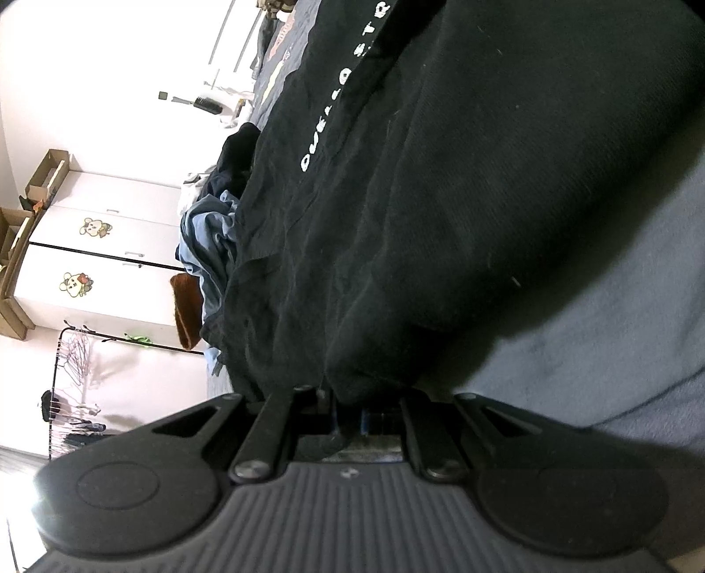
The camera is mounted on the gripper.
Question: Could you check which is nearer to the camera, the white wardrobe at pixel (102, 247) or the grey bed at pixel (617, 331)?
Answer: The grey bed is in front.

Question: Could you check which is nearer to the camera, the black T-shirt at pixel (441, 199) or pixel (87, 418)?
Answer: The black T-shirt at pixel (441, 199) is in front.

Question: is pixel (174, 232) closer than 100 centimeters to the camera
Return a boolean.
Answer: False

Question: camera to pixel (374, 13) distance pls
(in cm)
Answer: Maybe 19.8 centimeters.

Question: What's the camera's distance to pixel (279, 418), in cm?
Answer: The depth is 7.7 centimeters.

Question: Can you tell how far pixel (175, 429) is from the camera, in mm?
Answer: Estimated at 68 millimeters.

